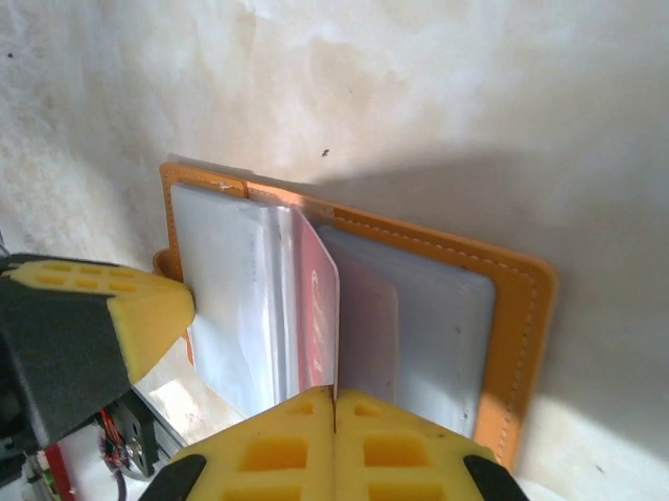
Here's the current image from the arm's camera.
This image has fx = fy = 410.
measured depth of pixel [655, 146] (inches): 3
pixel [302, 218] distance to camera (inches): 5
pixel [640, 86] camera depth (inches): 3
sensor-to-pixel [16, 48] distance (inches): 11
distance pixel [16, 48] to pixel [585, 128] (inches): 13
pixel [341, 412] distance to camera (inches): 3
viewer distance to pixel [585, 128] (inches): 3
